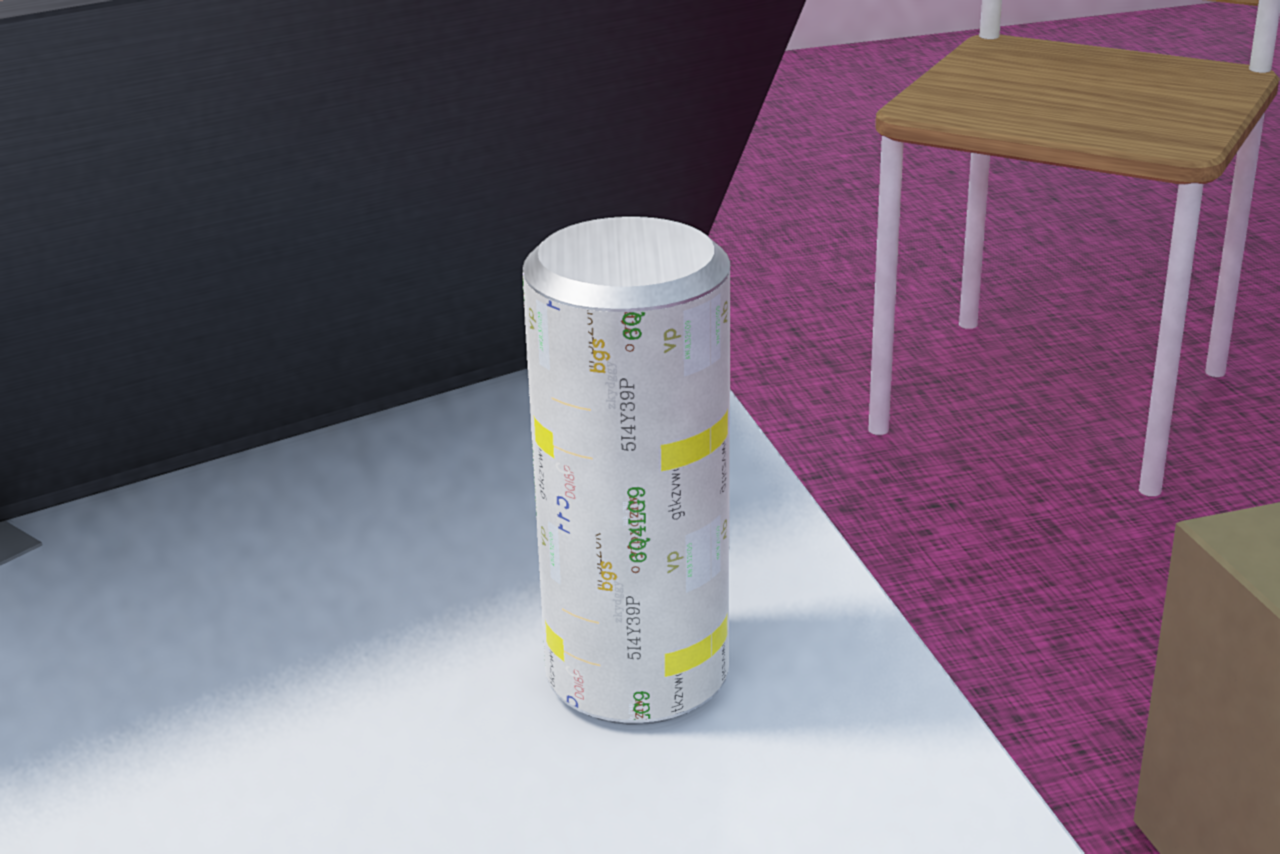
1. How wide is the can, for grasping purposes?
(A) 5.2 centimetres
(B) 3.0 centimetres
A
2. Tell me the actual length of the can.
(A) 6.3 centimetres
(B) 2.9 centimetres
(C) 1.3 centimetres
(D) 13.9 centimetres
D
3. Distance from camera: which is greater, the laptop or the can?
(A) the laptop
(B) the can
A
